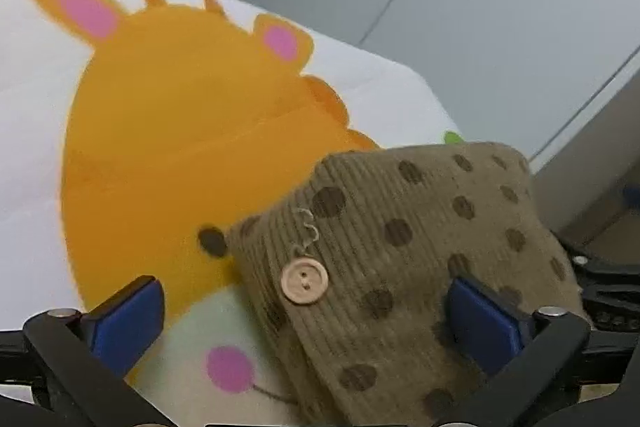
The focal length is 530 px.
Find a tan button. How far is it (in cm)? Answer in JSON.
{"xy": [303, 278], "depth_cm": 15.1}
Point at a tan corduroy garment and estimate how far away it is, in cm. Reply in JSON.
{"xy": [401, 221], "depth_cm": 16.2}
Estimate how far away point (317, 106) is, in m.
0.31
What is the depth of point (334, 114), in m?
0.32
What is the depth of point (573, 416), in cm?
6.1
